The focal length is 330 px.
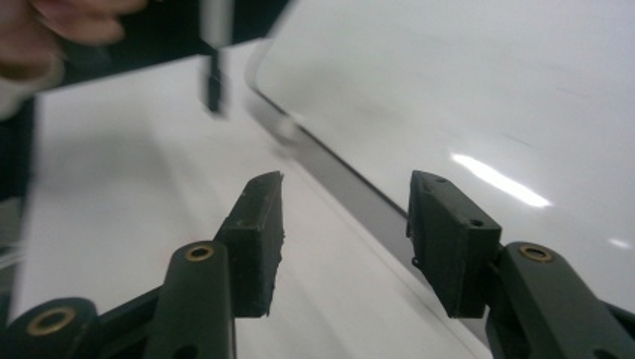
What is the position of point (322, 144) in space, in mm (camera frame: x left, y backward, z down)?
(-4, -243, -26)

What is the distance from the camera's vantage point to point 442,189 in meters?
0.091

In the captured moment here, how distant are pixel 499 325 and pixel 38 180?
36.2 cm

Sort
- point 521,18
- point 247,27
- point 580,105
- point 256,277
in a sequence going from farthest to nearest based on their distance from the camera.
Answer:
point 247,27
point 521,18
point 580,105
point 256,277

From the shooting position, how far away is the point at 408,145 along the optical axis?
198 mm

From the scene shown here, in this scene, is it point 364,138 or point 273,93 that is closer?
point 364,138

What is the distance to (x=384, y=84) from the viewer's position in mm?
224

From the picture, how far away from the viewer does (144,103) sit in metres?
0.386

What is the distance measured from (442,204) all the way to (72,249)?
252 mm

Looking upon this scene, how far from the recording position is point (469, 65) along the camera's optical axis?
189 mm

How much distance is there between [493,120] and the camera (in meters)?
0.170

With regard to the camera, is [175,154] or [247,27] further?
[247,27]

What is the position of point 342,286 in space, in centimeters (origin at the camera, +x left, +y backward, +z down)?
(-1.5, -18.8, 6.2)

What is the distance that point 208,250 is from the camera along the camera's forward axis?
6.7 cm

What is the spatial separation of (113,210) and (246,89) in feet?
0.695

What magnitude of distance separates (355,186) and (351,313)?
0.102 meters

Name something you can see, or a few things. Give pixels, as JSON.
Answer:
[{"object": "marker", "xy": [216, 83]}]

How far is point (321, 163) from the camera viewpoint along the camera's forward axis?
0.276 m
